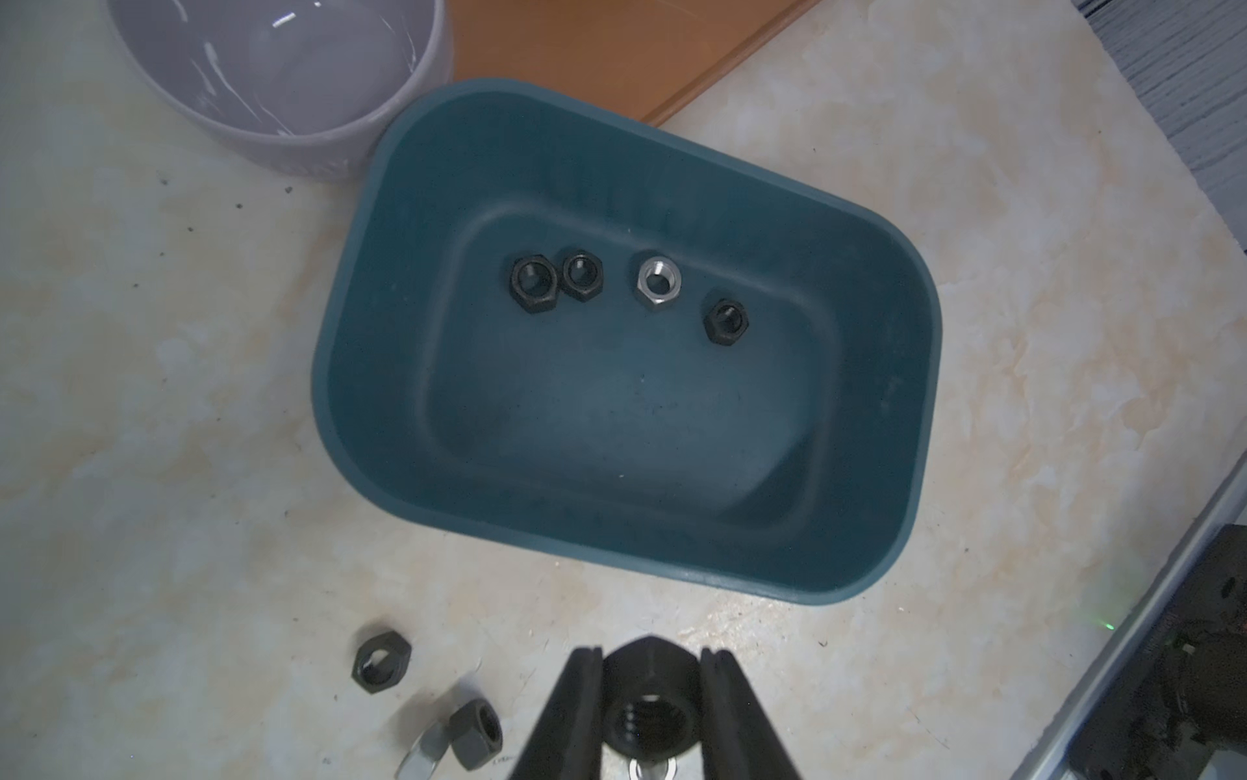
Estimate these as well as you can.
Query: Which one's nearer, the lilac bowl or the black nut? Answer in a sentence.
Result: The closer one is the black nut.
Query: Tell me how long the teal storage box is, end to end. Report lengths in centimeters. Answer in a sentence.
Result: It's about 23.8 centimeters long.
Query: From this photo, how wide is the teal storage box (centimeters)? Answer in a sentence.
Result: It's about 16.0 centimeters across.
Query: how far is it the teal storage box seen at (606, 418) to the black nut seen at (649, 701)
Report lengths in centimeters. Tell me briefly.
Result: About 15.0 centimeters apart.
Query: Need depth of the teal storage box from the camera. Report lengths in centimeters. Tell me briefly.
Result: Roughly 22.7 centimeters from the viewpoint.
